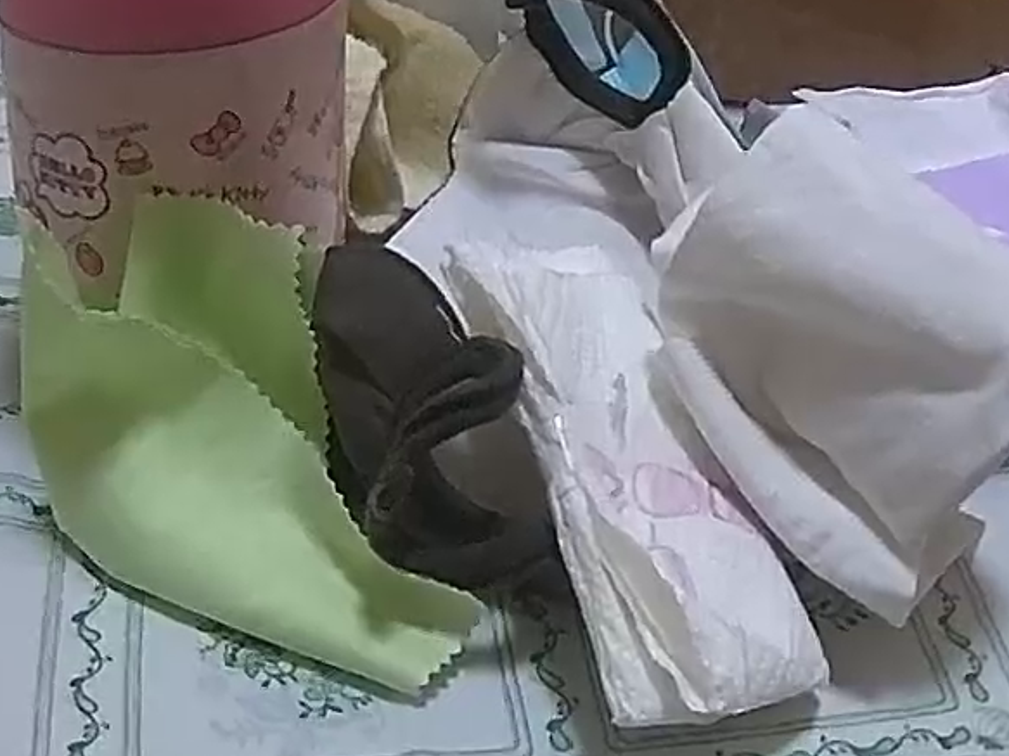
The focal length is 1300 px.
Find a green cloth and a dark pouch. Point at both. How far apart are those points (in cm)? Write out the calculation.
Green cloth: pixel (217, 480), depth ≈ 27.7 cm
Dark pouch: pixel (424, 445), depth ≈ 25.3 cm
Offset in the image plane ≈ 4.9 cm
Depth offset = 27.7 - 25.3 = 2.4 cm
Distance = √(offset in the image plane² + depth offset²) = √(4.9² + 2.4²) = 5.5 cm
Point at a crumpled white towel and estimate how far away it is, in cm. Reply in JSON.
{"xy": [857, 341], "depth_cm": 25.8}
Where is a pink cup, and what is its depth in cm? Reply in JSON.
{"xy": [173, 12], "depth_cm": 24.1}
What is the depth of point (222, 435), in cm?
27.9
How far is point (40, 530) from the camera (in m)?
0.287
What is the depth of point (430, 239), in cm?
34.0
